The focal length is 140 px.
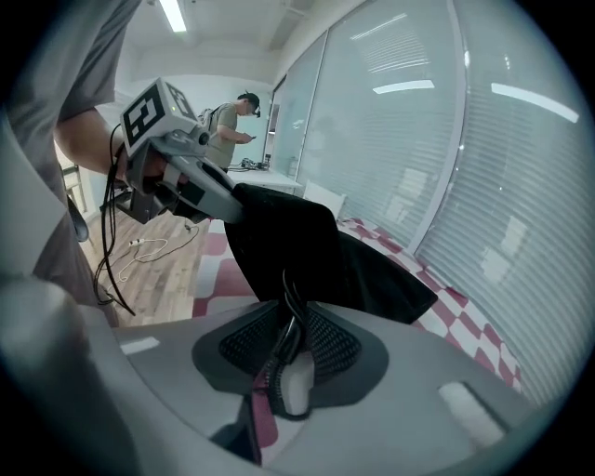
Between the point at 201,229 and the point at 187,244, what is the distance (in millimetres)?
346

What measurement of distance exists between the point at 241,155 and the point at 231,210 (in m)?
3.01

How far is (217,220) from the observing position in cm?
36.0

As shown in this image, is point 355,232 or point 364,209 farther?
point 364,209

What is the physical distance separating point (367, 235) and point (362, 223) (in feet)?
0.29

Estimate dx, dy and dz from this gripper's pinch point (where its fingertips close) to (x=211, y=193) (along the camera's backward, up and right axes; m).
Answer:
(-0.017, 0.093, -0.076)

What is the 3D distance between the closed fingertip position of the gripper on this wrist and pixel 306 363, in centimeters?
9.7

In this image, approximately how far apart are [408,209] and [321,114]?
3.034ft

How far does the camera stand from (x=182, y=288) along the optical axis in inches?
34.29

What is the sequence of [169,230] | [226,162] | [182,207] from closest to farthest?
1. [182,207]
2. [226,162]
3. [169,230]

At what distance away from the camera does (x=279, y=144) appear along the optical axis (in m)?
1.69

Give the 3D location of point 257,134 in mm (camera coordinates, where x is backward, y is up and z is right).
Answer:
(-2420, 2012, -762)

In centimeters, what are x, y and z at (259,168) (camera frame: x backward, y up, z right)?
(-145.7, 73.4, -40.3)

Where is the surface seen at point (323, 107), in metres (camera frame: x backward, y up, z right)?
(-0.815, 0.936, 0.199)

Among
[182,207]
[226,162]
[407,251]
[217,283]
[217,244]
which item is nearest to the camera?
[182,207]

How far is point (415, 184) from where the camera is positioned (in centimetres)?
40.2

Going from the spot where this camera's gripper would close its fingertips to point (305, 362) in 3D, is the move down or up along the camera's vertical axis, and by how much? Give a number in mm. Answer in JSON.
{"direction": "down", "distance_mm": 93}

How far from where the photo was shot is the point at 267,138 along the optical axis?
2.49m

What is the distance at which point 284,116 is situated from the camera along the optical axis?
148.7 centimetres

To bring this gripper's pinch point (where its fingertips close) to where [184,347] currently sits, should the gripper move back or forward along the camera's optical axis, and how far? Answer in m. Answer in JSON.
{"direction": "back", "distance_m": 0.065}

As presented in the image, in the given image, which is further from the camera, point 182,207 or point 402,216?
point 402,216

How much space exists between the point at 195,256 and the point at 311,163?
53.11 inches

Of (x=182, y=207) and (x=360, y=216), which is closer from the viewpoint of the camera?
(x=182, y=207)

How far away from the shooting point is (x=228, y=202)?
0.13 meters

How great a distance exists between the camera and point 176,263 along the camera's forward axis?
1047 millimetres

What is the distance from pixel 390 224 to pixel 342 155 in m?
0.48

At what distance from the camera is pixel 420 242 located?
38.2 centimetres
